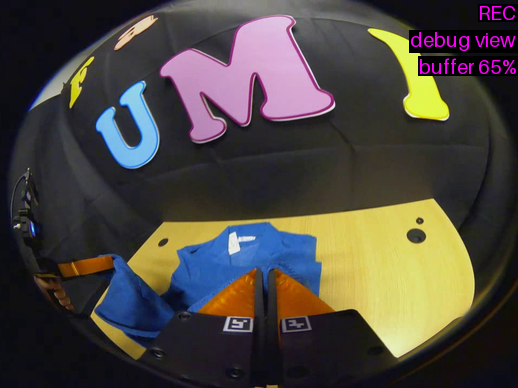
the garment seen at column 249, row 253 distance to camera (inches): 17
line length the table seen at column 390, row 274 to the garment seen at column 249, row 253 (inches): 14
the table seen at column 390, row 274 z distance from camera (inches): 9
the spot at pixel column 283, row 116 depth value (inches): 12
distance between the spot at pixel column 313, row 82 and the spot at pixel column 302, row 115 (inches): 3
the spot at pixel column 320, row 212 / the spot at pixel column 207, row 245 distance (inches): 14
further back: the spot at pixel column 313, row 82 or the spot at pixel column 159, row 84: spot at pixel column 159, row 84
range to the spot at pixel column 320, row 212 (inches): 19
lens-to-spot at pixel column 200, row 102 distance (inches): 13
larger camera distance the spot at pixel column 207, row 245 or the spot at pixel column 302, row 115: spot at pixel column 207, row 245
